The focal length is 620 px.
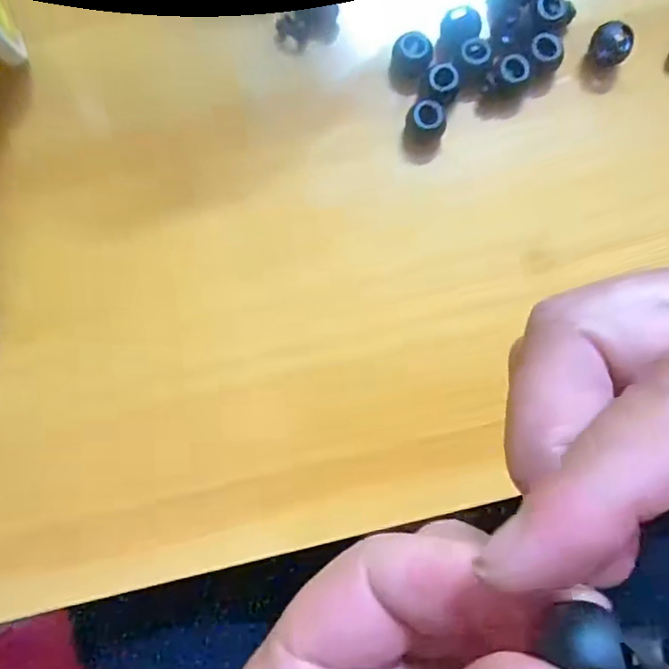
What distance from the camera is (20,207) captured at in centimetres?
24.7

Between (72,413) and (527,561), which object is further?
(72,413)

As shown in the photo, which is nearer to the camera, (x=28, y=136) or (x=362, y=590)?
(x=362, y=590)

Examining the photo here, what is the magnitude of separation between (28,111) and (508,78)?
0.621ft

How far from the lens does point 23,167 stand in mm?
247

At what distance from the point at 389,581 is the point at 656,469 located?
0.056m

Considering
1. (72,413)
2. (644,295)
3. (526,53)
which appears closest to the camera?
(644,295)

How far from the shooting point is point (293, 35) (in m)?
0.251

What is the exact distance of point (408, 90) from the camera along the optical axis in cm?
25.0

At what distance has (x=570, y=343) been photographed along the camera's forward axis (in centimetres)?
11.5

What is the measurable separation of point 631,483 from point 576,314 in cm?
3.6

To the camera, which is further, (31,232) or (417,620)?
(31,232)

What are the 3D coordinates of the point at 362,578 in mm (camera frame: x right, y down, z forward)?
(6, 49, 124)

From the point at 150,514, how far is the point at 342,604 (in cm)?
18.0

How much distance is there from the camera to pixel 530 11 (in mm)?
241

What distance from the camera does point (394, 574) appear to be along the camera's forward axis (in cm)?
12.3

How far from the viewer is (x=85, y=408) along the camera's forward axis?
0.267 m

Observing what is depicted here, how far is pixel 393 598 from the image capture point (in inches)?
4.79

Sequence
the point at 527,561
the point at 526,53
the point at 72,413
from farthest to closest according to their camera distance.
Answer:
1. the point at 72,413
2. the point at 526,53
3. the point at 527,561

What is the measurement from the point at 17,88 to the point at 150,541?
19.9 centimetres

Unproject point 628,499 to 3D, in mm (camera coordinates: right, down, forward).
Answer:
(43, 24, 92)

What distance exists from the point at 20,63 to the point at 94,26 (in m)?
0.035

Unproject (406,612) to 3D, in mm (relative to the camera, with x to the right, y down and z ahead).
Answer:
(14, 54, 121)
